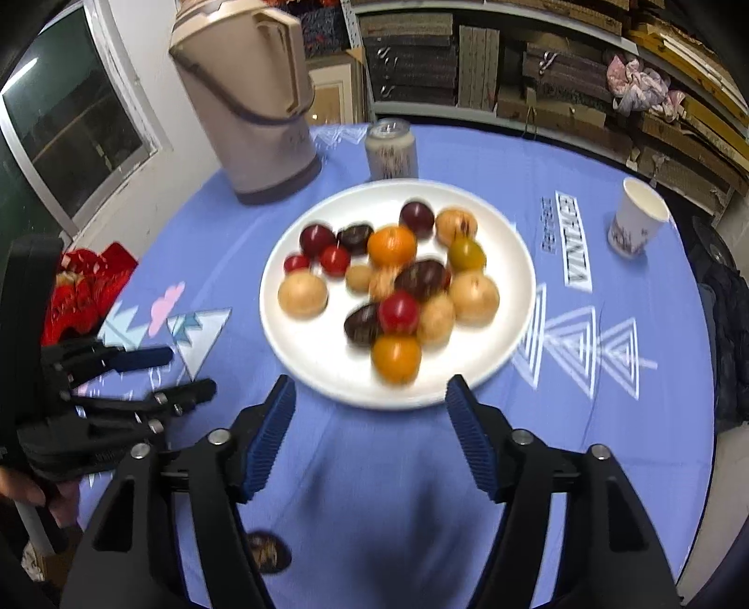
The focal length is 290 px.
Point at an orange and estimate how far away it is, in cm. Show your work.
Position in the image: (391, 246)
Opposite edges: (367, 246), (416, 244)
Apparent size = √((416 − 367)² + (246 − 244)²) = 49 px
Actual size ≈ 4.6 cm
Depth = focal length × actual size ÷ apparent size = 290 × 4.6 ÷ 49 = 27.2 cm
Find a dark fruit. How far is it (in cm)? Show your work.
Position in the image: (363, 328)
Opposite edges: (360, 307), (365, 346)
Apparent size = √((365 − 360)² + (346 − 307)²) = 39 px
Actual size ≈ 3.0 cm
Depth = focal length × actual size ÷ apparent size = 290 × 3.0 ÷ 39 = 22.3 cm
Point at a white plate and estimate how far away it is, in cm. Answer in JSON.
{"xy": [316, 352], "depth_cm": 24.6}
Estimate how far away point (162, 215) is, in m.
1.021
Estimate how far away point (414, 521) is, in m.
0.169
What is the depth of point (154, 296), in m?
0.342
